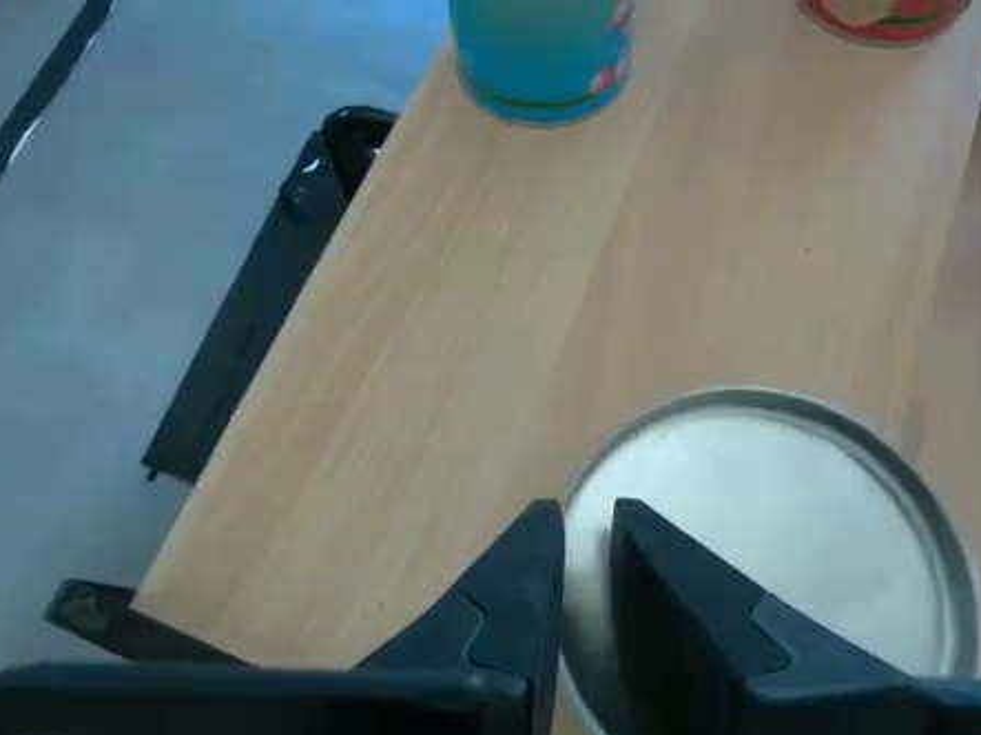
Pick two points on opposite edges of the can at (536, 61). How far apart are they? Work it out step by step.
Physical size ≈ 6.1 cm
Edges: (457, 61), (630, 61)
Size in pixels = 630 − 457 = 173 px
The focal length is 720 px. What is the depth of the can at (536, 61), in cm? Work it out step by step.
Depth = focal length × physical size ÷ size in pixels = 720 × 6.1 ÷ 173 = 25.4 cm
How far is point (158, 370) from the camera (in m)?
1.322
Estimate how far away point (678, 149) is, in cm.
25.6
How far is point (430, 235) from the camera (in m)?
0.247
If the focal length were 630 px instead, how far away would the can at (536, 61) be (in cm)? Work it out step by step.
Depth = focal length × physical size ÷ size in pixels = 630 × 6.1 ÷ 173 = 22.2 cm
